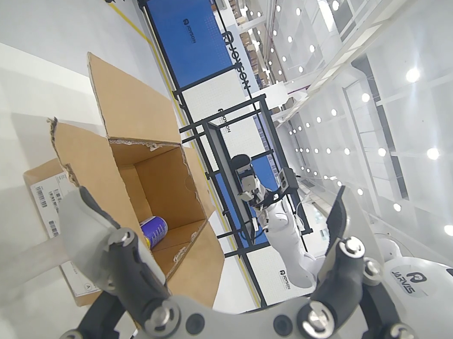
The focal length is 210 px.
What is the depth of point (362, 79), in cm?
452.5
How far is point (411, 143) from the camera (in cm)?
411.9
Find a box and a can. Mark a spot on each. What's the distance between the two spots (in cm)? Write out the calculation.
Box: at (149, 190), depth ≈ 59.3 cm
Can: at (154, 228), depth ≈ 48.0 cm
Gap across the image ≈ 10.4 cm
Depth gap = 59.3 - 48.0 = 11.3 cm
Straight-line distance = sqrt(gap across the image^2 + depth gap^2) = sqrt(10.4^2 + 11.3^2) = 15.4 cm
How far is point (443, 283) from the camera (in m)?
0.366
